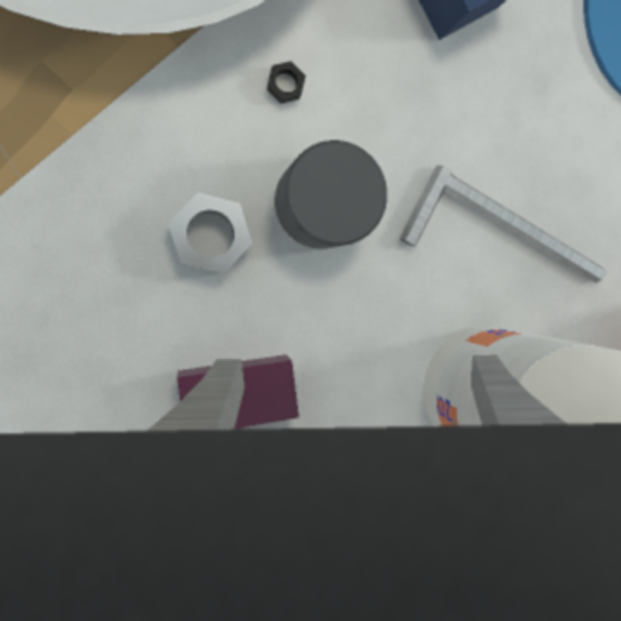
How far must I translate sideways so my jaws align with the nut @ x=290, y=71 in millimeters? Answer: left: 23
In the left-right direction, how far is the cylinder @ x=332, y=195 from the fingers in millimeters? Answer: left: 8
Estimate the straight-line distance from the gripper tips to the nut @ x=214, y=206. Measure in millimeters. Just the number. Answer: 130
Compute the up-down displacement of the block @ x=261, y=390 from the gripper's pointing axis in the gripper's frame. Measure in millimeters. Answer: down: 65
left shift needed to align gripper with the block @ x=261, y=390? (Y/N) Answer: Y.
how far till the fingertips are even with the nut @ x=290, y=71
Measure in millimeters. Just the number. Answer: 154
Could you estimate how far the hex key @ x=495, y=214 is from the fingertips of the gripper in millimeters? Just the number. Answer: 161
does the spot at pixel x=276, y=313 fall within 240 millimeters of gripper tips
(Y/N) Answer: Y.
